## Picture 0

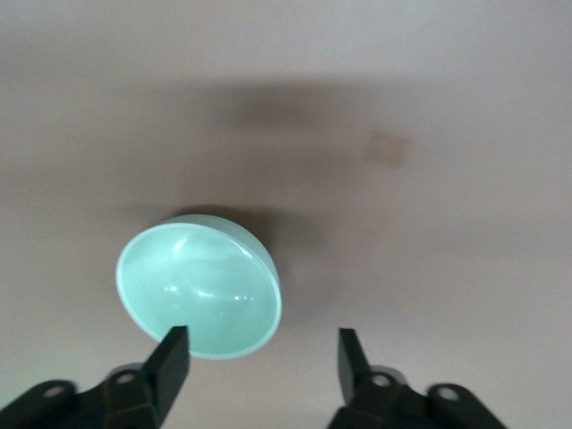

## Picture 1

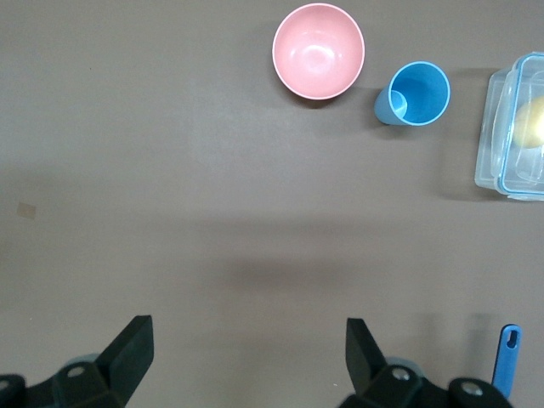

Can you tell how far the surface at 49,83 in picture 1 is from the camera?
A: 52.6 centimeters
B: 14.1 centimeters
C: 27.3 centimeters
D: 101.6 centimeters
A
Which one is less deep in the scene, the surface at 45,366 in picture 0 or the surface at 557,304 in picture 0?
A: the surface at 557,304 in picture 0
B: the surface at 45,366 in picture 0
A
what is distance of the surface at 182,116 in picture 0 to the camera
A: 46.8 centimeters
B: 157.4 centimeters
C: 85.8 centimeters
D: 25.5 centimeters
D
